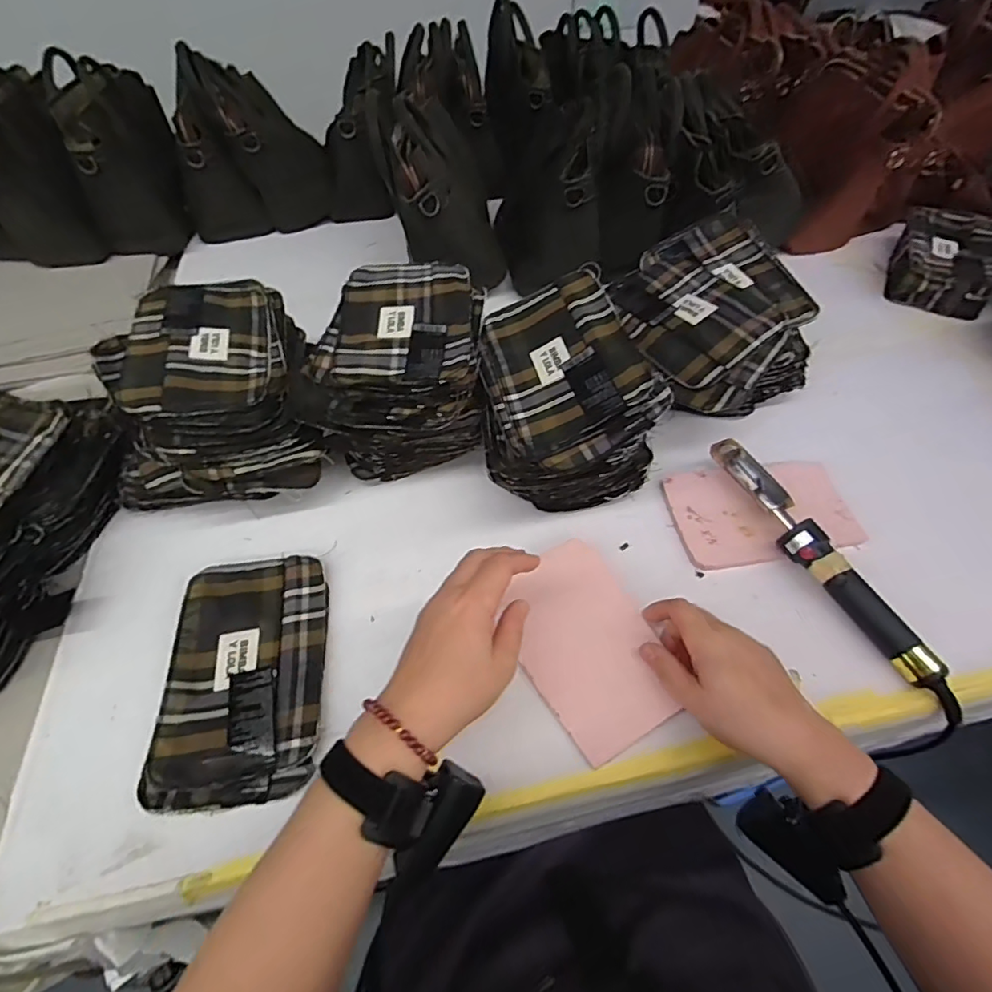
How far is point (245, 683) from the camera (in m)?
0.458
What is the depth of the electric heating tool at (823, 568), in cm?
50.7
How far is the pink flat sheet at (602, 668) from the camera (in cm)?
46.9
